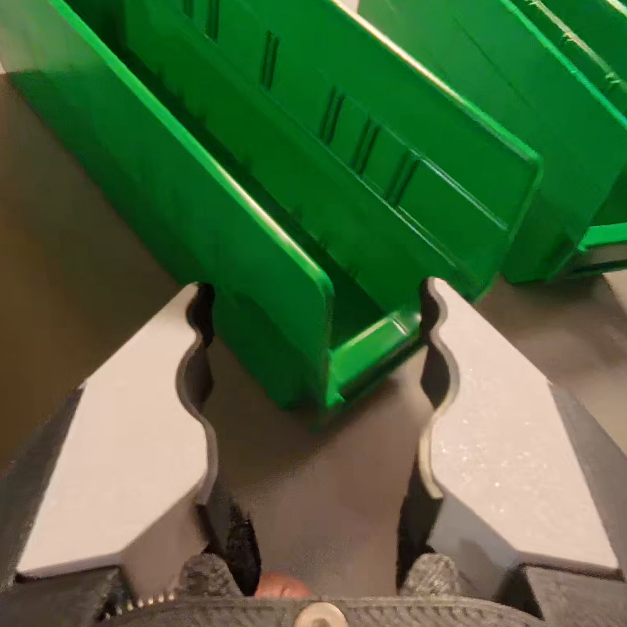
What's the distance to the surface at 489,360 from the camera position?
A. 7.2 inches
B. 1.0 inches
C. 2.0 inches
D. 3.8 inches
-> D.
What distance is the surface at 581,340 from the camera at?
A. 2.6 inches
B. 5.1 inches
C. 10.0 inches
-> C.
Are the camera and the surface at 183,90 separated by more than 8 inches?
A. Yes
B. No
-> A.
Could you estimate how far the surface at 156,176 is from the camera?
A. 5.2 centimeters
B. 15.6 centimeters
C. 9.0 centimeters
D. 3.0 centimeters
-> B.
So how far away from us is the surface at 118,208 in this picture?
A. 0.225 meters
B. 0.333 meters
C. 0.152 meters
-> A.
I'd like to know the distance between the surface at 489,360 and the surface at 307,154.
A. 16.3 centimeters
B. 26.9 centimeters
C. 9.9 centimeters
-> A.
